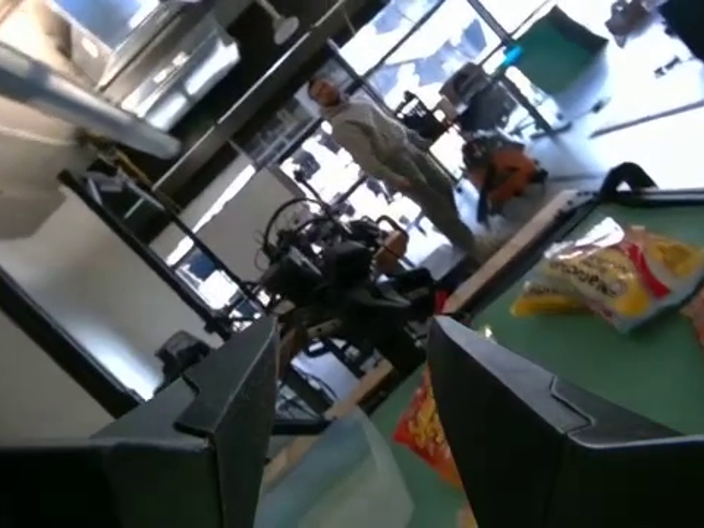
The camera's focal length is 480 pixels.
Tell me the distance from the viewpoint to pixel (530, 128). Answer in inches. 134.1 inches
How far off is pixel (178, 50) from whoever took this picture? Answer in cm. 335.5 centimeters
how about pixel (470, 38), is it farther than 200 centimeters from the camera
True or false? true
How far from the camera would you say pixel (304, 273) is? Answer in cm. 61.4 centimeters
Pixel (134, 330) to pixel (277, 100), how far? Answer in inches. 84.4 inches
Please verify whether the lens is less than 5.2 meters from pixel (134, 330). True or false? true
